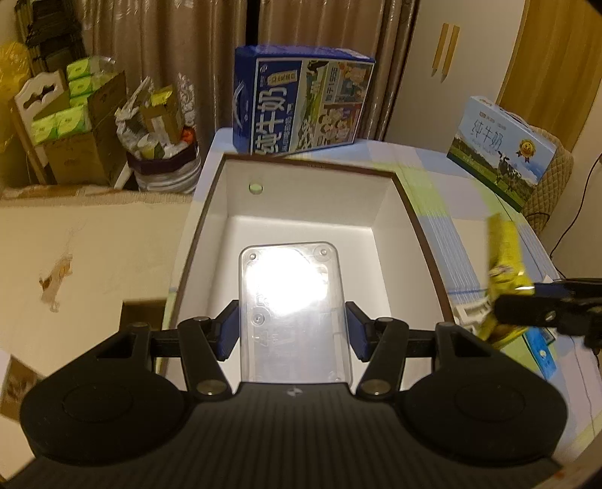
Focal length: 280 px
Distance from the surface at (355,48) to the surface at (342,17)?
18.4 cm
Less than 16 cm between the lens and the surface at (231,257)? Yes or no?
No.
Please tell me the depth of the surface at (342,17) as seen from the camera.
Roughly 107.8 cm from the viewpoint.
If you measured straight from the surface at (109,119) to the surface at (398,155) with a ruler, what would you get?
It comes to 102.5 cm.
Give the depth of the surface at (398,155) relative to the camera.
It's about 64.9 cm away.
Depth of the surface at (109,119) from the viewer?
Somewhere near 83.6 cm.
